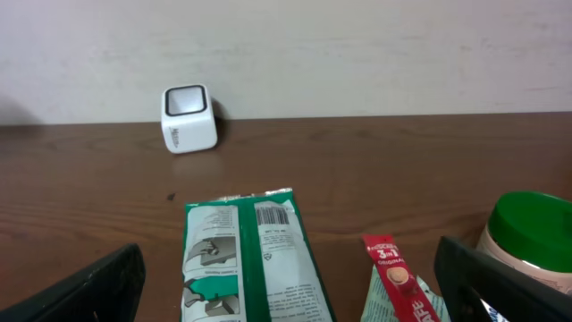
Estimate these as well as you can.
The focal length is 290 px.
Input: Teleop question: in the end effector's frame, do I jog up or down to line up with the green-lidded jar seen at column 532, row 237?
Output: Down.
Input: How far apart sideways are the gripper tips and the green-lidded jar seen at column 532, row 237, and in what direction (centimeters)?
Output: Right: 17.8 centimeters.
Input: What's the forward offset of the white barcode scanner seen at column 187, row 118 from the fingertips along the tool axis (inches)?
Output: Around 15.6 inches.
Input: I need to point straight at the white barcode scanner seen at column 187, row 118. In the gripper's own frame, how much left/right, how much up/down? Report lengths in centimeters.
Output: Left: 16.4 centimeters; down: 6.8 centimeters.
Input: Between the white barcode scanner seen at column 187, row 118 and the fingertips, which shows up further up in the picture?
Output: The white barcode scanner seen at column 187, row 118.
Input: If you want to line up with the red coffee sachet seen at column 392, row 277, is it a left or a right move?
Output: Right.
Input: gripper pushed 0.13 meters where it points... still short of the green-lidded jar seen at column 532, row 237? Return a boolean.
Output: False
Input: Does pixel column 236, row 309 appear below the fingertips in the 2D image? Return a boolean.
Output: True.
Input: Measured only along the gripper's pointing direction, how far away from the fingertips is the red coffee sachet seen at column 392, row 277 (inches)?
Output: Around 4.2 inches.
